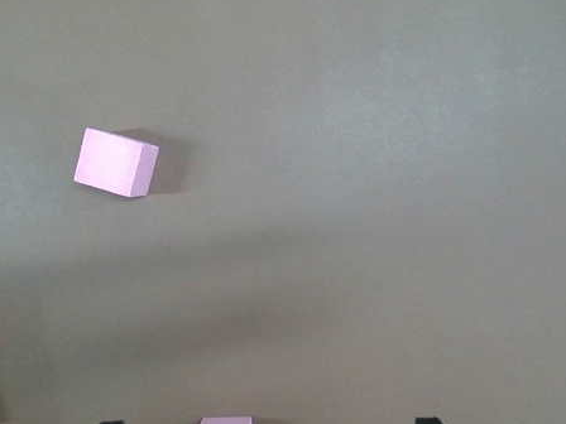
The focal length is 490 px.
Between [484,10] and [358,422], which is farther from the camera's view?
[358,422]

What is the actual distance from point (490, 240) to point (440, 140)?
0.437 ft

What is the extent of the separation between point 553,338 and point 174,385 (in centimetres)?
47.5

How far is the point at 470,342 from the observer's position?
581 mm

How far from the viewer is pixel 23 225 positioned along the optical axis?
605mm

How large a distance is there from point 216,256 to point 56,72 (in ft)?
0.93

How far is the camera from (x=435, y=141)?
1.858 feet

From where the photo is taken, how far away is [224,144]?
583 millimetres

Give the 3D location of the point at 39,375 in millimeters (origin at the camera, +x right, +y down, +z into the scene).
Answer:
(-310, 209, 619)

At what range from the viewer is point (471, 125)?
22.14 inches

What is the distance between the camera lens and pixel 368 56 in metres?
0.56

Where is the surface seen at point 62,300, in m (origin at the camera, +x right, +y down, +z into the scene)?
(-0.273, 0.111, 0.610)

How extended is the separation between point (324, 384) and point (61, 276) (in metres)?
0.35

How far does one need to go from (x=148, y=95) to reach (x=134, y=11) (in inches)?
3.66

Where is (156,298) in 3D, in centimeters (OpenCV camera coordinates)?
(-15.6, 10.7, 60.2)

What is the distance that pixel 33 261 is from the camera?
0.61m

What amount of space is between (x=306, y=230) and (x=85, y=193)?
26.8cm

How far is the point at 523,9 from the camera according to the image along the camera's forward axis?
54.9 centimetres

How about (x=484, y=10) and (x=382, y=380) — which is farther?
(x=382, y=380)

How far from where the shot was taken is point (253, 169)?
1.911ft
